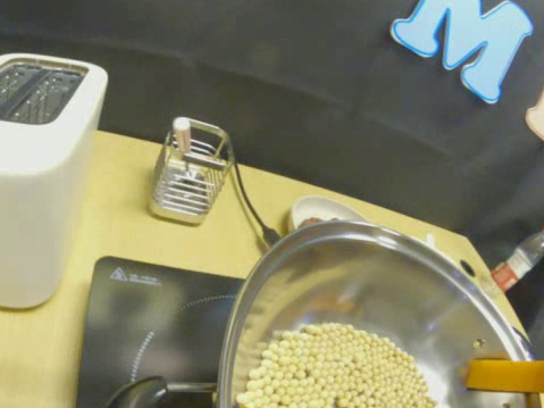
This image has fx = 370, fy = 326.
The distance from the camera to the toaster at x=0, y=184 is 0.169 m.
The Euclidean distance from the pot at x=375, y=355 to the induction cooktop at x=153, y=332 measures 0.176 m.
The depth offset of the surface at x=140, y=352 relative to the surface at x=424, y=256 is -0.043 m.
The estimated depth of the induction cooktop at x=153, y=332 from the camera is 0.254 m.
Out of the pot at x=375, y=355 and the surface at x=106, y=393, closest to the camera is the surface at x=106, y=393.
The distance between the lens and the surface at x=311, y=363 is 0.219 m.
